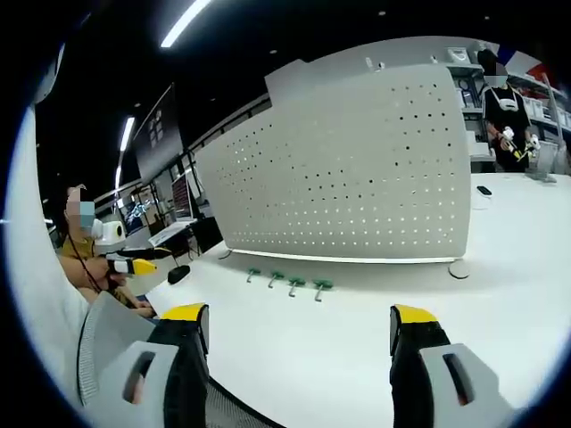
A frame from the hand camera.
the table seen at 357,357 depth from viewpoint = 20 centimetres
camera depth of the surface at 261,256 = 56 centimetres
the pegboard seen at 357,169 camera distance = 32 centimetres
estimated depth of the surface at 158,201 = 324 centimetres
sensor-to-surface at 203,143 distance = 444 centimetres
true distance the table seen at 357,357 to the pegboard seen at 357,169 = 31 centimetres
